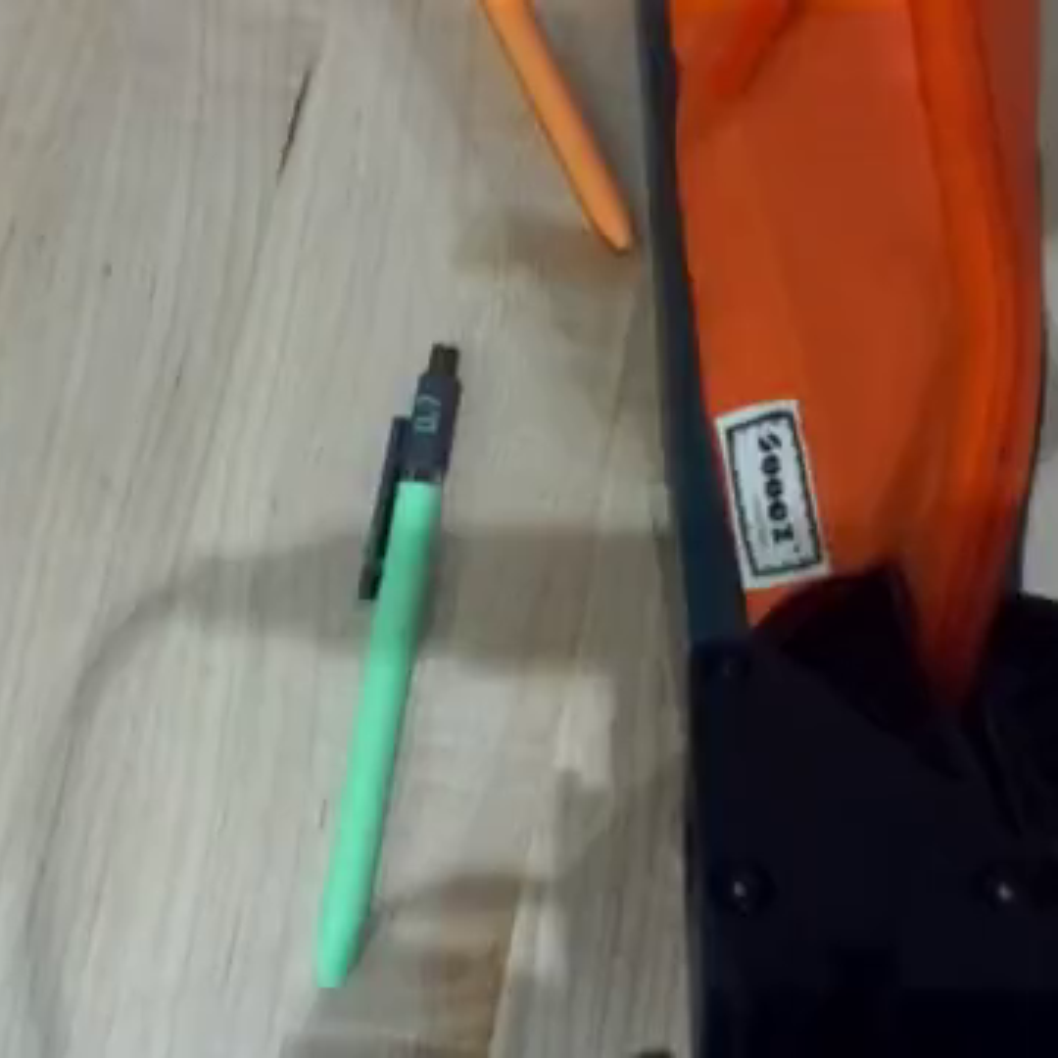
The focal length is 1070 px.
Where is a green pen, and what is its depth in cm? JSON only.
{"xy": [404, 527], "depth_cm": 24.6}
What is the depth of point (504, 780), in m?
0.249
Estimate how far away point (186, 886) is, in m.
0.239
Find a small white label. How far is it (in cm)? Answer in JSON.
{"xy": [765, 442], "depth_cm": 21.4}
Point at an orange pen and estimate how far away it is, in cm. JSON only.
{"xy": [589, 189], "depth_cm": 26.2}
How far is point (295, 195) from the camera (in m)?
0.262
